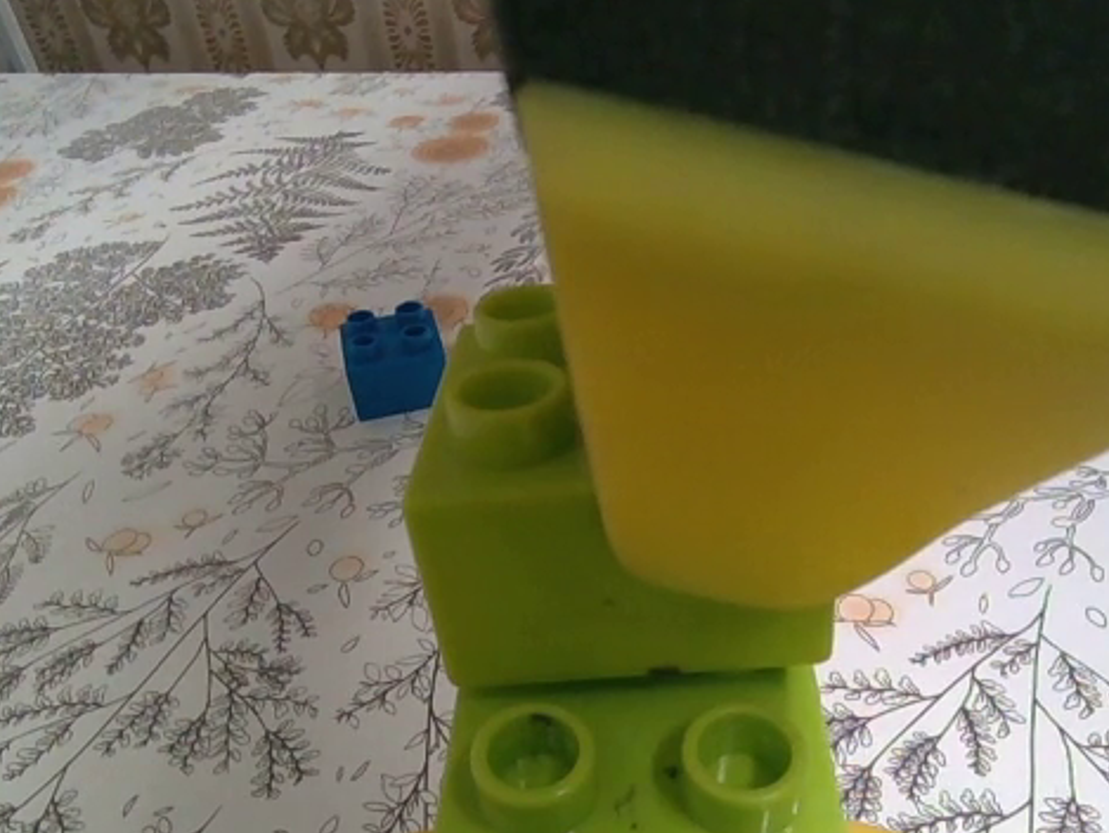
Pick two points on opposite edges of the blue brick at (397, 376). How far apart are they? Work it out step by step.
Physical span ≈ 3.2 cm
Endpoints: (386, 317), (404, 410)
Apparent span = √((404 − 386)² + (410 − 317)²) = 95 px
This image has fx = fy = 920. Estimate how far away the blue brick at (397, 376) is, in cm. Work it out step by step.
Depth = focal length × physical span / apparent span = 920 × 3.2 / 95 = 31.0 cm
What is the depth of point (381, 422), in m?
0.297
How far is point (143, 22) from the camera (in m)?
0.664
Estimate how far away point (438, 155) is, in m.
0.474
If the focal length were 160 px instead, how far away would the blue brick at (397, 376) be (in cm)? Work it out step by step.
Depth = focal length × physical span / apparent span = 160 × 3.2 / 95 = 5.4 cm
